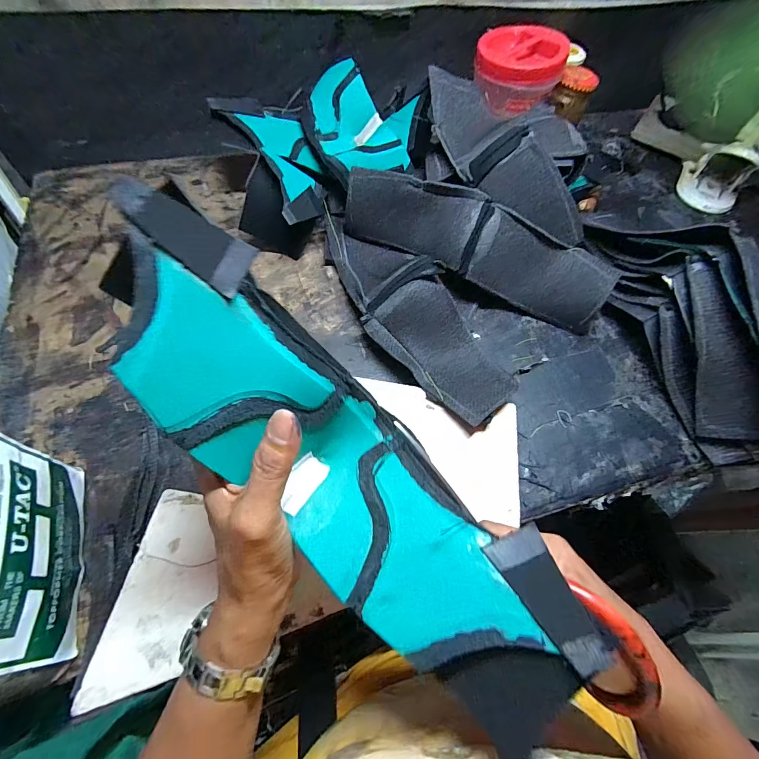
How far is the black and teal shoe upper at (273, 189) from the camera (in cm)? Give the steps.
Edge pixels: (254, 100), (295, 259)
True span ≈ 20.9 cm
Span in the image = √((295 − 254)² + (259 − 100)²) = 164 px
Focal length ≈ 380 px
Distance = focal length × true span ÷ span in the image = 380 × 20.9 ÷ 164 = 48.4 cm
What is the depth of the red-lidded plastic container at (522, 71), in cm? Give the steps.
Edge pixels: (474, 67), (565, 67)
True span ≈ 12.9 cm
Span in the image = 565 − 474 = 91 px
Distance = focal length × true span ÷ span in the image = 380 × 12.9 ÷ 91 = 53.9 cm
